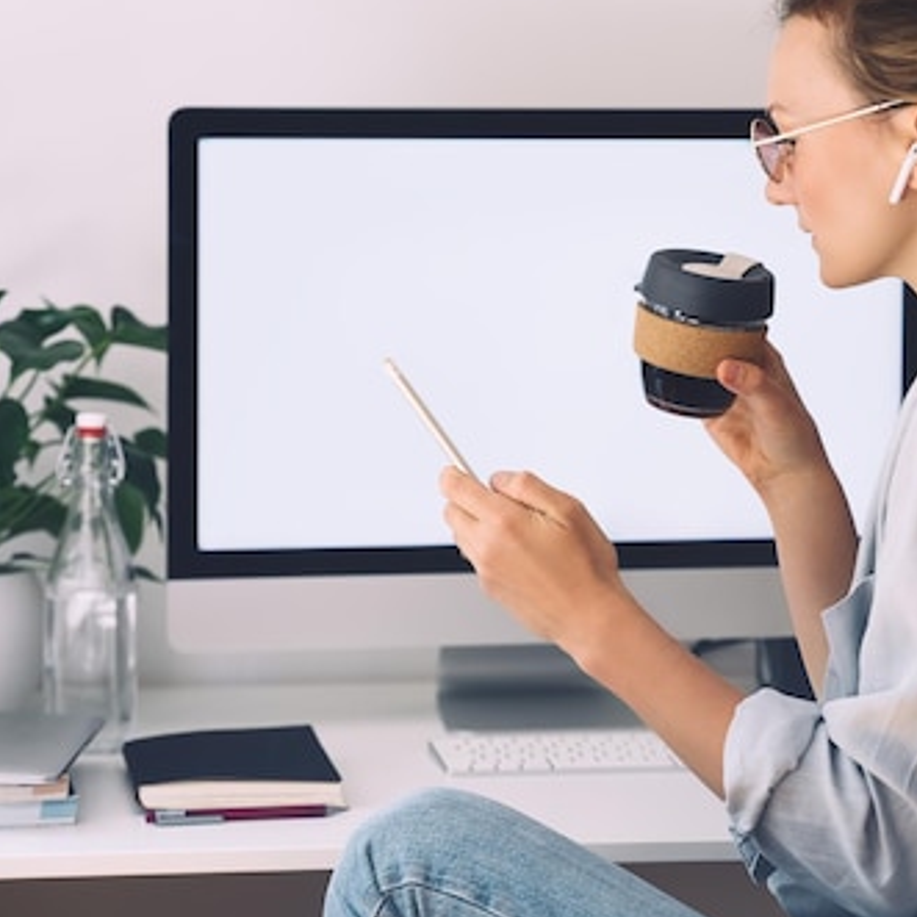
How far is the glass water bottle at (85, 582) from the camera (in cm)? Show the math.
Edge pixels: (93, 412), (93, 754)
Actual size: about 29.4 cm
Size in the image = 754 - 412 = 342 px
Focal length: about 2270 px
Depth = focal length * actual size / size in the image = 2270 * 29.4 / 342 = 195.1 cm
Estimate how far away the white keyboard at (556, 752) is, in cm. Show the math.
Edge pixels: (430, 754), (670, 751)
Actual size: about 19.7 cm
Size in the image = sqrt((670 - 430)^2 + (754 - 751)^2) = 240 px
Depth = focal length * actual size / size in the image = 2270 * 19.7 / 240 = 186.3 cm
